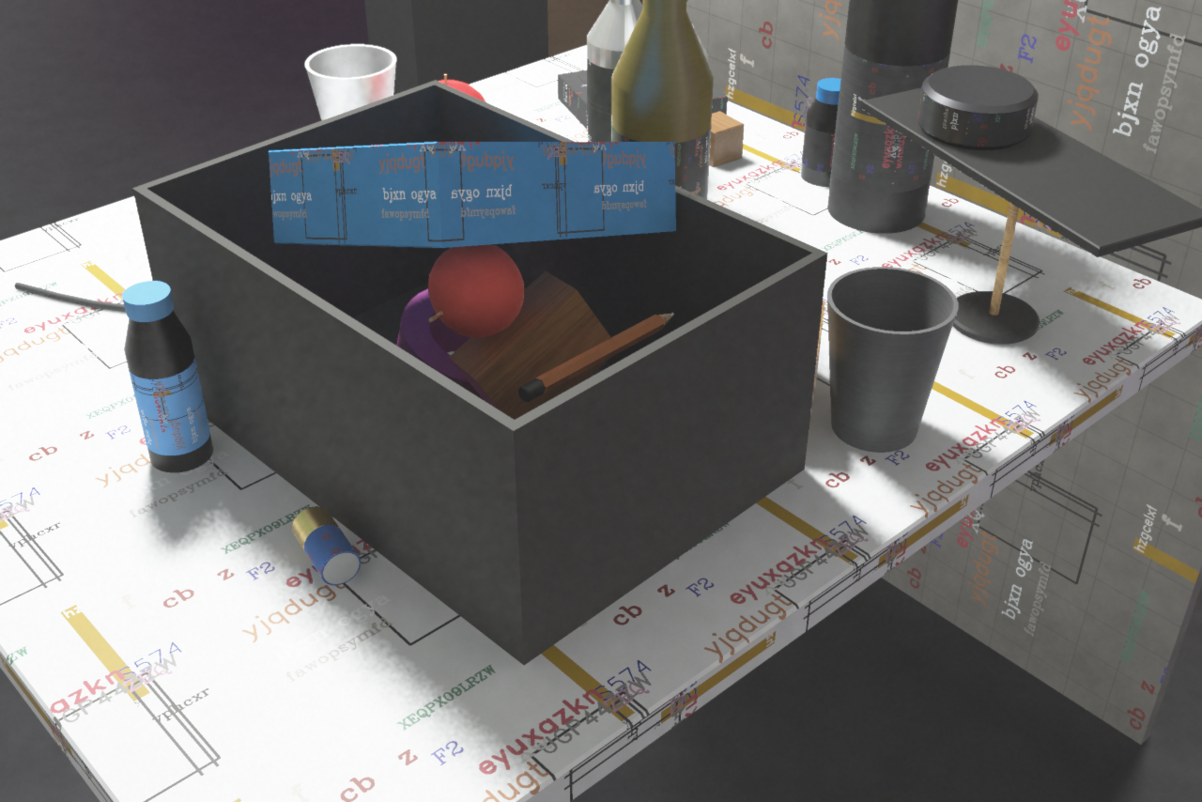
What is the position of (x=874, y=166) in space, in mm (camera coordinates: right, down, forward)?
(235, -201, 1195)

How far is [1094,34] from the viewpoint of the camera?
1.249 meters

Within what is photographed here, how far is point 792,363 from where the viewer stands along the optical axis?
0.884 meters

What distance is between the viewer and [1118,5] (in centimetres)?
122.1

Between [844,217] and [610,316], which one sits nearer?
[610,316]

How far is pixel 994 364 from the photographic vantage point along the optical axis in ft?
3.483

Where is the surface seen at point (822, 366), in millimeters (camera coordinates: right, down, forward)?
(168, -26, 1059)

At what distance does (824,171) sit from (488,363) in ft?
1.813

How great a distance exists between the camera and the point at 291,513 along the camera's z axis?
919mm

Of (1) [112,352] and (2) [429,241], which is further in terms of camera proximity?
(1) [112,352]

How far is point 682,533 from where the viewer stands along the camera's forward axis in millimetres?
875

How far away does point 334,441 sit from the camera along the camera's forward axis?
86.6 cm

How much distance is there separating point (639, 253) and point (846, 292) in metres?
0.146

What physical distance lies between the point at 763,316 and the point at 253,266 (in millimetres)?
311

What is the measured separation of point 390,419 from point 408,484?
43mm

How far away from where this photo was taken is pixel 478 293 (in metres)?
0.834

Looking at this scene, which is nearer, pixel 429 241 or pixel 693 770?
pixel 429 241
